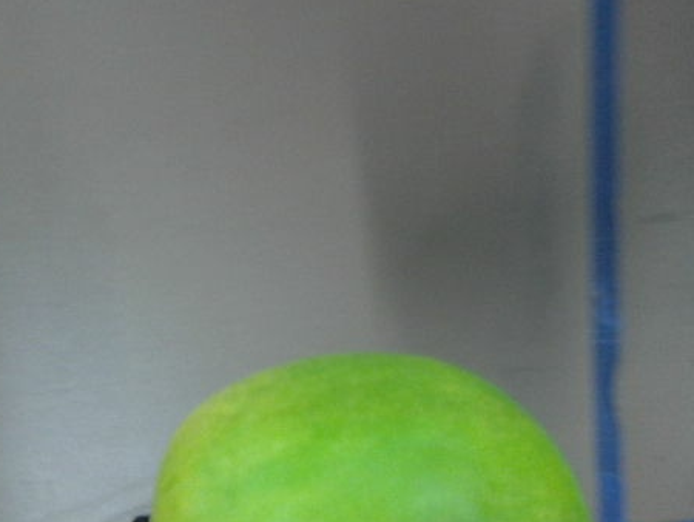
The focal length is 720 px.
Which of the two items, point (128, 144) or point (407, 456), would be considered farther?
point (128, 144)

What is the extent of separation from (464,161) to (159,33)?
116mm

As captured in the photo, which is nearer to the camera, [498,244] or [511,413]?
[511,413]

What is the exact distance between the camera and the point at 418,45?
0.829 feet

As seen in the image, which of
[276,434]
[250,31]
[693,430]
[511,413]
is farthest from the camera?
[693,430]

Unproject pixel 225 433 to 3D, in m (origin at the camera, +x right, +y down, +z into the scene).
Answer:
(-0.023, 0.033, 0.137)

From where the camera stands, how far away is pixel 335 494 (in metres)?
0.129

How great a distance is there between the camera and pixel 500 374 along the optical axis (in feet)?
0.871

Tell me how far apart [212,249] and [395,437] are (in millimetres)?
139

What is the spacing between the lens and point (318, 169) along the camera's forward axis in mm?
255

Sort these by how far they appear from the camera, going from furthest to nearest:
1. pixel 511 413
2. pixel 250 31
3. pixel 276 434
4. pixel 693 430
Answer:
pixel 693 430 → pixel 250 31 → pixel 511 413 → pixel 276 434

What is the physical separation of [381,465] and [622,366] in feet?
0.537

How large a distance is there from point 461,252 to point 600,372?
68 millimetres

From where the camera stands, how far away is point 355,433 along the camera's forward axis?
0.444 feet

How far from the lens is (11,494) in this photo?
0.262m

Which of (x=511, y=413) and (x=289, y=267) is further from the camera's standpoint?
(x=289, y=267)

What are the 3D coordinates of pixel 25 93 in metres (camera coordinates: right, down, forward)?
(-0.113, -0.059, 0.248)

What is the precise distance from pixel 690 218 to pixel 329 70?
138 mm

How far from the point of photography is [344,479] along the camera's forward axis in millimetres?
130

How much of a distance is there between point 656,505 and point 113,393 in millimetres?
207

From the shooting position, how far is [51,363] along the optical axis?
25.8 centimetres

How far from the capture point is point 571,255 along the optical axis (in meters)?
0.262

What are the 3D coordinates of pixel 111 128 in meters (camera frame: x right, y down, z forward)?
(-0.083, -0.047, 0.251)
